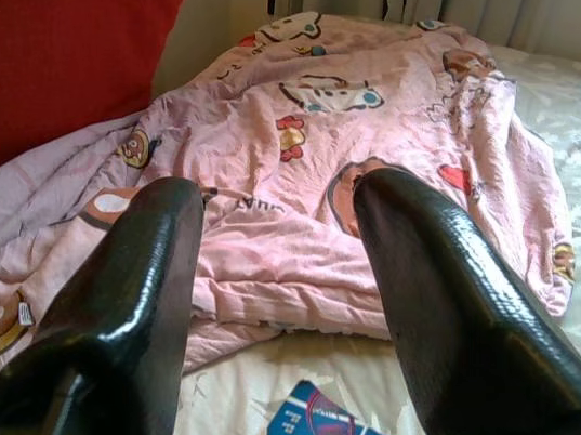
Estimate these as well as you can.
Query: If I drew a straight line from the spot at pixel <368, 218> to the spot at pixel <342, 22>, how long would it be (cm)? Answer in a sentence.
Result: distance from the spot at pixel <368, 218> to the spot at pixel <342, 22> is roughly 119.7cm
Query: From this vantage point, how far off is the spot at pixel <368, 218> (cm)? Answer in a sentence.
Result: The distance from the camera to the spot at pixel <368, 218> is 9.6cm.
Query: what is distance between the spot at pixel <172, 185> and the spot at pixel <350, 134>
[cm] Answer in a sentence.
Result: The segment joining the spot at pixel <172, 185> and the spot at pixel <350, 134> has a length of 73.9cm.
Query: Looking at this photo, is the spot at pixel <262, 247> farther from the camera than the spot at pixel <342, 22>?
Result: nope
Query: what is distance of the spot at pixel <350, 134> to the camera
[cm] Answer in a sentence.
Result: The spot at pixel <350, 134> appears at a camera distance of 80.0cm.
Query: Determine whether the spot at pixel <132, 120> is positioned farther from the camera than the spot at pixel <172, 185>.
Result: yep
